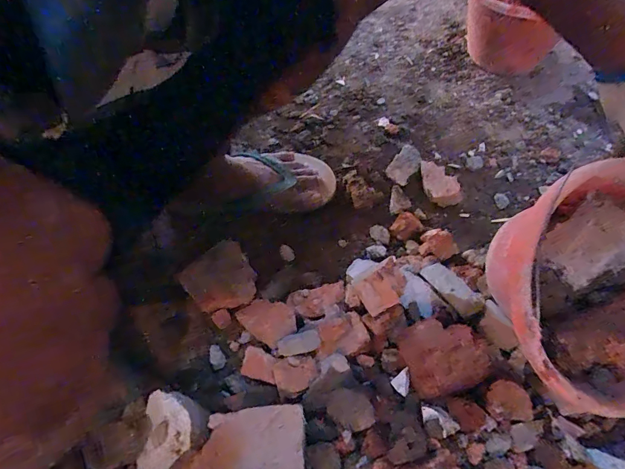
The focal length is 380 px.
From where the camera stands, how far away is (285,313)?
19.78 inches

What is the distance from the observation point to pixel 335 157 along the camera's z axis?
673 millimetres

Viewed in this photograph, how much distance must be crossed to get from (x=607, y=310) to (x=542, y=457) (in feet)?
0.572

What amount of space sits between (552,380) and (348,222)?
36.4 centimetres

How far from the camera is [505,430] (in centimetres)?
40.3

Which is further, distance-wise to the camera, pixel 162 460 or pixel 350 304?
pixel 350 304

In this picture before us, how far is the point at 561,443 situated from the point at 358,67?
704 millimetres

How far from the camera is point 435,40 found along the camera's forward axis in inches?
31.54

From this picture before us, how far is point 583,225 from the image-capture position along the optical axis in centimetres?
39.5

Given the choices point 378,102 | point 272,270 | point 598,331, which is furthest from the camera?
point 378,102

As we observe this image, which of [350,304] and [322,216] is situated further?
[322,216]

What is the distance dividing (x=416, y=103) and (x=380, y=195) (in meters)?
0.226

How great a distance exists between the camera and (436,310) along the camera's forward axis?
0.486m

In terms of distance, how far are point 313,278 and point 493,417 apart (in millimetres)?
295

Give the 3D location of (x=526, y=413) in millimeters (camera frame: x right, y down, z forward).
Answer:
(238, 199, 403)

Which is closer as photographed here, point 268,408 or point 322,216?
point 268,408

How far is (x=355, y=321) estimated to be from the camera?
1.529 ft

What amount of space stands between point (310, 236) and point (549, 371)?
37.2cm

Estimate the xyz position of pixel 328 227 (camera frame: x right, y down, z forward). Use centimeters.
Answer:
(2.7, -1.1, 61.9)

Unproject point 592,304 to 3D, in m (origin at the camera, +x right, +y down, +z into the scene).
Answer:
(0.286, 0.072, 0.363)

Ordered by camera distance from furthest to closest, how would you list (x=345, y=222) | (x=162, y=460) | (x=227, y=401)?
(x=345, y=222)
(x=227, y=401)
(x=162, y=460)

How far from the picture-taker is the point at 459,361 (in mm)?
415

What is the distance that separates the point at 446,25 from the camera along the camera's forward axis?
81.3 centimetres
